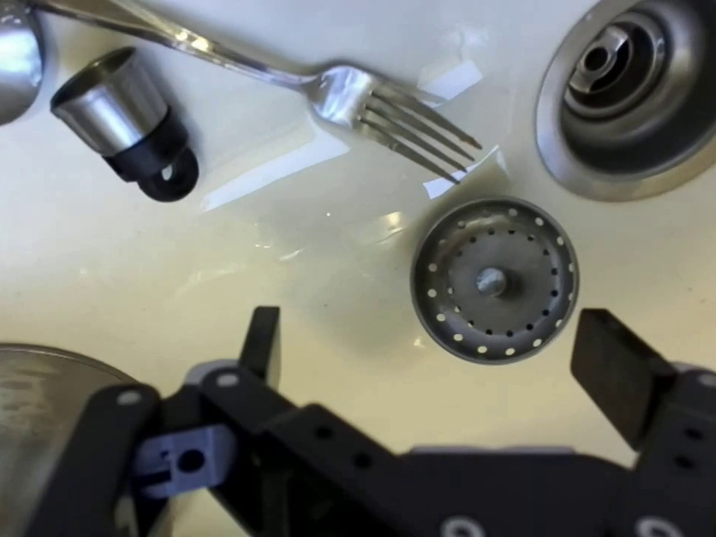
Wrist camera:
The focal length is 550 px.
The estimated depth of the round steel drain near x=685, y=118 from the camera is 0.280 m.
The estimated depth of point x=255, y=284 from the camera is 0.298 m.
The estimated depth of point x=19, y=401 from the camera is 0.282 m.
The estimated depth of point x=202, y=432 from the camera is 0.110 m.
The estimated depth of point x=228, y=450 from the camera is 0.112 m.
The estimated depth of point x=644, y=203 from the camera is 0.299 m.
